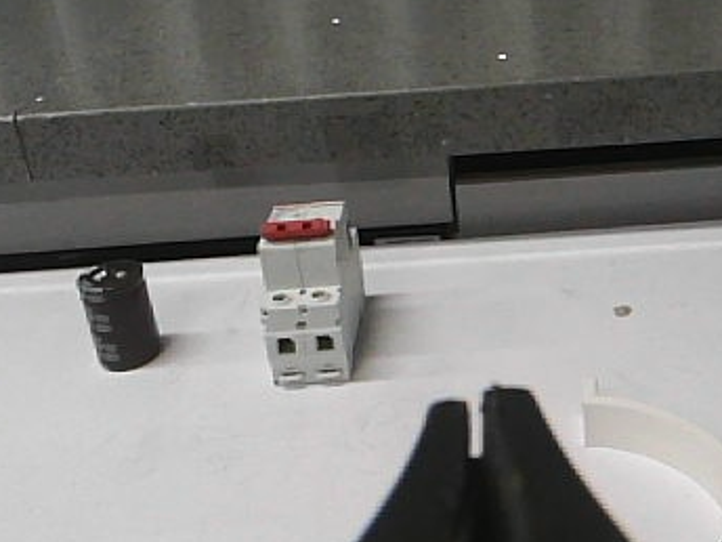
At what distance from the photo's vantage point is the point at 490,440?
4.03 inches

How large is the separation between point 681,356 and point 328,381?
162mm

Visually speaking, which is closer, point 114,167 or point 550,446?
point 550,446

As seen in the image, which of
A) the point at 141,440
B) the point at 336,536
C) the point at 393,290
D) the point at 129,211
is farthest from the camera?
the point at 129,211

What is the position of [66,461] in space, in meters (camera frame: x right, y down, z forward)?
(-0.123, 0.079, 0.465)

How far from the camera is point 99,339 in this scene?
1.692ft

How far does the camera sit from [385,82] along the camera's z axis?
56.3 cm

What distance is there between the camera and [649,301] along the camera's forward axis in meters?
0.510

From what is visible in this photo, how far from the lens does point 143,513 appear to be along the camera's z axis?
0.426 m

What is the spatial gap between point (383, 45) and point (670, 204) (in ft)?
0.657

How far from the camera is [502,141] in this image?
0.553 meters

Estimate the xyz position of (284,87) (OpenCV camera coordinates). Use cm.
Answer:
(-4.2, -10.2, 57.5)

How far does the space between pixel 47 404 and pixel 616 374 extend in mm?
263

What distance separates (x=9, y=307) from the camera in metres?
0.599

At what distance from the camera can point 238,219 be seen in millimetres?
603

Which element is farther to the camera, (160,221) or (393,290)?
(160,221)

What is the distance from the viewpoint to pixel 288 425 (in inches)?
18.22

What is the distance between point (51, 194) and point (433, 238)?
0.709ft

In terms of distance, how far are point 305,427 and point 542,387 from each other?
0.346ft

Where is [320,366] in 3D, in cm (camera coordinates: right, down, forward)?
(-1.8, 4.3, 48.2)

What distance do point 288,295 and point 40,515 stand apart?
132 millimetres

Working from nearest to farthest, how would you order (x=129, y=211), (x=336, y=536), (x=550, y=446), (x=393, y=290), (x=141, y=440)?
(x=550, y=446), (x=336, y=536), (x=141, y=440), (x=393, y=290), (x=129, y=211)

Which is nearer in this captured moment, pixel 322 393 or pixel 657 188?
pixel 322 393
